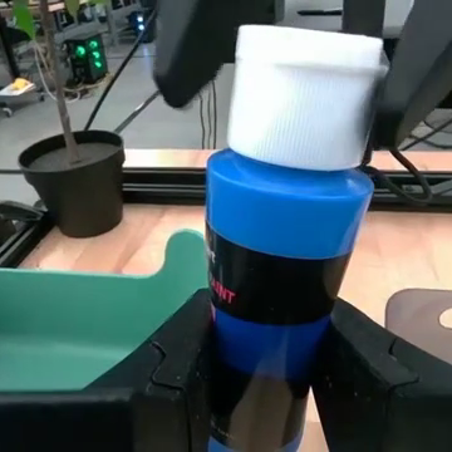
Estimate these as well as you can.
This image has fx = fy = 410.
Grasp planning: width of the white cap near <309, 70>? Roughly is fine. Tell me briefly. Around 24 millimeters, I'd say.
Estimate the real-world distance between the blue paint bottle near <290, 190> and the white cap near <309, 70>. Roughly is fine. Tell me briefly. Roughly 19 millimeters in a straight line.
